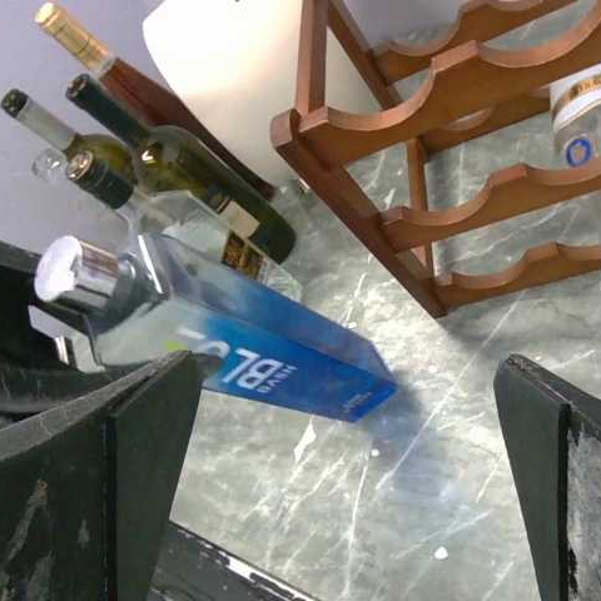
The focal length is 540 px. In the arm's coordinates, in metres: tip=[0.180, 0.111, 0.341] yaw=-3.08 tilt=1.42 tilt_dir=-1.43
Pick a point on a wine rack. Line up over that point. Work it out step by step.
Wine rack: pixel (473, 99)
Spot straight below the gripper: (568, 523)
Error right in the image: about 0.024 m, after correcting for the viewing angle (in raw pixels, the point is left of the landing spot)
Error up in the image: about 0.200 m
Image right, in the arm's axes = (cos(yaw), sin(yaw)) = (cos(-3.08), sin(-3.08)) = (-0.998, -0.062)
Image up, in the arm's axes = (-sin(yaw), cos(yaw)) = (0.062, -0.998)
Move = error right * image right + error up * image up = 0.024 * (-0.998, -0.062) + 0.200 * (0.062, -0.998) = (-0.012, -0.201) m
Goal = tip + move = (0.180, 0.111) + (-0.012, -0.201) = (0.168, -0.090) m
Distance to move = sqrt((-0.012)^2 + (-0.201)^2) = 0.201 m
Already lined up (within 0.02 m)? 0.201 >= 0.02, so no
